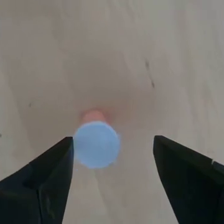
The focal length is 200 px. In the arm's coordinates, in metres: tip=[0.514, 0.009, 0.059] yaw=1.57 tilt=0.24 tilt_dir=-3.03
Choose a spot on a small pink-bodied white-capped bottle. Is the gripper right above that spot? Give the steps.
Small pink-bodied white-capped bottle: at (97, 143)
Where the gripper would land: (116, 140)
Offset right in the image ≈ -0.012 m
Offset up in the image ≈ -0.002 m
Image right, in the arm's axes = (cos(yaw), sin(yaw)) = (cos(1.57), sin(1.57)) = (0.001, 1.000)
Image up, in the arm's axes = (-sin(yaw), cos(yaw)) = (-1.000, 0.001)
Move = offset right * image right + offset up * image up = -0.012 * (0.001, 1.000) + (-0.002) * (-1.000, 0.001) = (0.002, -0.012) m
Target = tip + move = (0.514, 0.009) + (0.002, -0.012) = (0.516, -0.003) m
Distance to move = sqrt(0.002^2 + (-0.012)^2) = 0.012 m
Lined up (within 0.02 m)? 0.012 < 0.02, so yes
